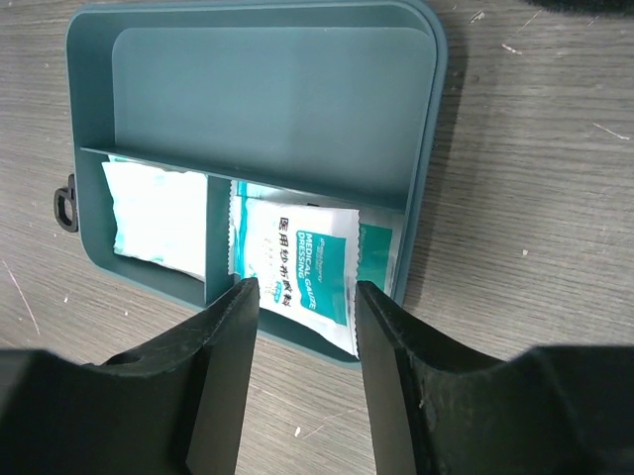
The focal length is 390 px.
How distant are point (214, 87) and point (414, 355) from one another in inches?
7.48

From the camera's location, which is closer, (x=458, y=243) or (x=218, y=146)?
(x=458, y=243)

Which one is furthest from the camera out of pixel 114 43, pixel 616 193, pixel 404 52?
pixel 114 43

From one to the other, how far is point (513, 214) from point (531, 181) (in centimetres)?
1.5

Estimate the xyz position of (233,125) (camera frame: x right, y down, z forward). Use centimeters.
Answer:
(-4.3, -6.4, 21.3)

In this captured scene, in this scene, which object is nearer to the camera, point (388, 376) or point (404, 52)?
point (388, 376)

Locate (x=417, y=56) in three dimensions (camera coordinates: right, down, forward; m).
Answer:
(0.045, -0.078, 0.163)

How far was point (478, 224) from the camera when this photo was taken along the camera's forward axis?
16.7 centimetres

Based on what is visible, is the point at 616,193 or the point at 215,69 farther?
the point at 215,69

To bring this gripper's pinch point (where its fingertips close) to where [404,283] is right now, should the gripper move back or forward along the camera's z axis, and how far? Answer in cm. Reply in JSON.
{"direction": "forward", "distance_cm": 1.9}

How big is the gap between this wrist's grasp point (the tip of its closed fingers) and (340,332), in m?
0.037

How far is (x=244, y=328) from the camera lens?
0.115 meters

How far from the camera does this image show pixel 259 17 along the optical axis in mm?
181

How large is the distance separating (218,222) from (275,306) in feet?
0.184

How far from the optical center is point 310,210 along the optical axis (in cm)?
16.9

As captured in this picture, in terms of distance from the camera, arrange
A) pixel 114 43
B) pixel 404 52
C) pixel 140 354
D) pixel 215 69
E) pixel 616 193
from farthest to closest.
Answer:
1. pixel 114 43
2. pixel 215 69
3. pixel 404 52
4. pixel 616 193
5. pixel 140 354

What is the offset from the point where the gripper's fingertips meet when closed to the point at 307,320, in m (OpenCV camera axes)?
(0.000, 0.020, 0.037)

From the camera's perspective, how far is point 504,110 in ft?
0.503

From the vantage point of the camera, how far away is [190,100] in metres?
0.223

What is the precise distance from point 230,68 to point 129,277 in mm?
141

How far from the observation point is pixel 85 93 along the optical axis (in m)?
0.235

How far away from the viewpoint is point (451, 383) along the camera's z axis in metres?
0.048

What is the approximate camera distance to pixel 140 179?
243mm

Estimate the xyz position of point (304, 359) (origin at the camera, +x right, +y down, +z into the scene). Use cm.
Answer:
(-0.4, 6.9, 22.9)

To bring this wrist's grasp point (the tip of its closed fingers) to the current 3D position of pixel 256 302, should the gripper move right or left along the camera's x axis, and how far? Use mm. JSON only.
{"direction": "left", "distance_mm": 18}

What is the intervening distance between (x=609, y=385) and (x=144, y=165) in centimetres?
25.0

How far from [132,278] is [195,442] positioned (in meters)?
0.197
